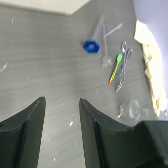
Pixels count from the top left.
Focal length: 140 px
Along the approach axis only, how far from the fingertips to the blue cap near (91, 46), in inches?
11.9 in.
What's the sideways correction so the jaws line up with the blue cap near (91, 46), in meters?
Right by 0.093 m.
